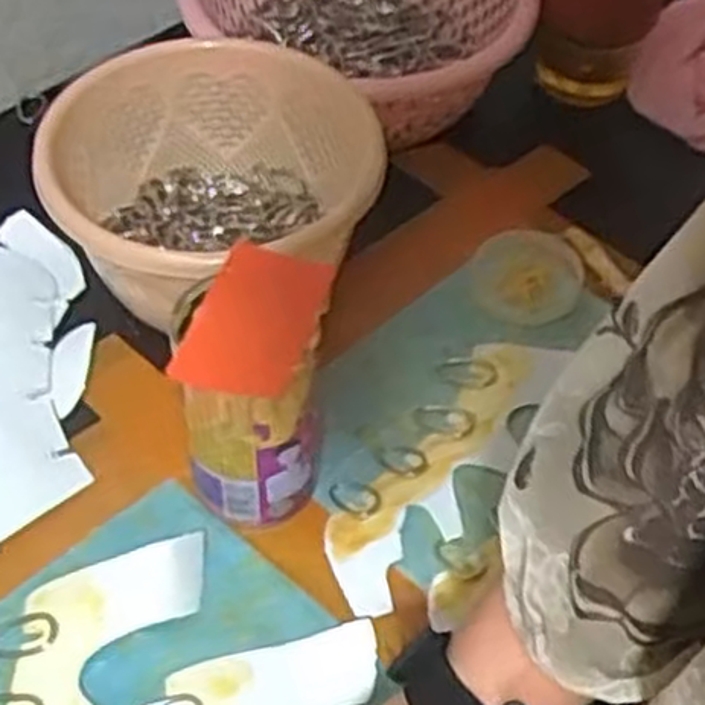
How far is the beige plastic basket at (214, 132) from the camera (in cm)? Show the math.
Opposite edges: (64, 235), (363, 96)
True span ≈ 18.1 cm
Span in the image = √((363 - 64)² + (235 - 96)²) = 330 px
Focal length ≈ 1100 px
Distance = focal length × true span / span in the image = 1100 × 18.1 / 330 = 60.3 cm
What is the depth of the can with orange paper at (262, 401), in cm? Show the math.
Opposite edges: (262, 245), (235, 524)
True span ≈ 13.2 cm
Span in the image = √((262 - 235)² + (524 - 245)²) = 280 px
Distance = focal length × true span / span in the image = 1100 × 13.2 / 280 = 51.9 cm
